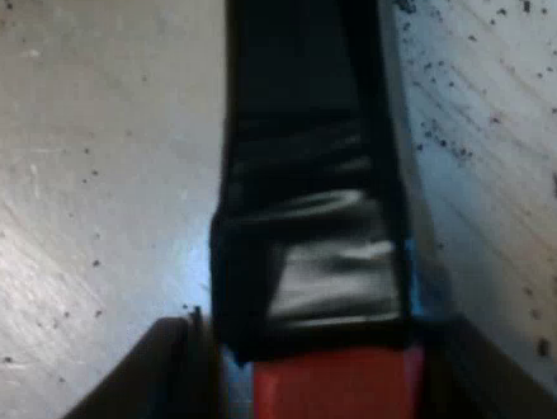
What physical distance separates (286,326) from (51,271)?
5.1 centimetres

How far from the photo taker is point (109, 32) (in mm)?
135

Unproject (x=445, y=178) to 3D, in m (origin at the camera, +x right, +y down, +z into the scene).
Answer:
(0.028, -0.005, 0.130)

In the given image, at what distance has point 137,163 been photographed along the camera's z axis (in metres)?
0.133

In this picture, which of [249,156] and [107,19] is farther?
[107,19]

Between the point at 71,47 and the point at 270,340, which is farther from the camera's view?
the point at 71,47

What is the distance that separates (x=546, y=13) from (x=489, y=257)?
0.043 m

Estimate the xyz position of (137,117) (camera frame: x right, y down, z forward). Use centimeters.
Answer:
(-2.4, -1.6, 13.3)

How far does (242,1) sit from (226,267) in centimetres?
3.9

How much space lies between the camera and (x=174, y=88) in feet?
0.438

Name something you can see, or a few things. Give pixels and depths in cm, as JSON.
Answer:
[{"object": "pale worktop", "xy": [36, 128], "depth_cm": 13.4}, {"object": "holder", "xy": [308, 128], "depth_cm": 10.5}]

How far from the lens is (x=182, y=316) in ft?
0.425

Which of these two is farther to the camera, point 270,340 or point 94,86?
point 94,86

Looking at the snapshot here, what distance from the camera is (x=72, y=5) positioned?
136 millimetres

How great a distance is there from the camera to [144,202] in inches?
5.19

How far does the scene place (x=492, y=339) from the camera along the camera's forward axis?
0.416 ft

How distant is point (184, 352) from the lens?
0.367 ft
